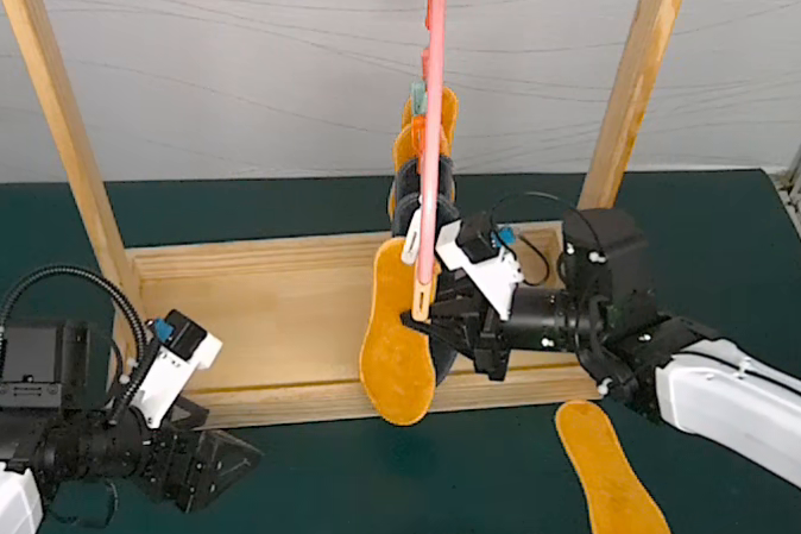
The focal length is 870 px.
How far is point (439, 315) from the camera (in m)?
0.779
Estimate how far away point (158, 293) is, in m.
1.110
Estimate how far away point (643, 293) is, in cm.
70.5
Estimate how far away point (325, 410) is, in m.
0.976
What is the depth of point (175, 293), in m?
1.093
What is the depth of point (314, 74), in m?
1.116
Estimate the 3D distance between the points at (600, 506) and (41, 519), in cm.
59.0
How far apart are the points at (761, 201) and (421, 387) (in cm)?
66.7
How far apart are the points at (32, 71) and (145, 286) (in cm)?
44.8
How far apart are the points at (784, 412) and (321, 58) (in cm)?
73.2
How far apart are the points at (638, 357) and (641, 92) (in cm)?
25.9
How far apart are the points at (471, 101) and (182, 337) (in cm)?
64.3
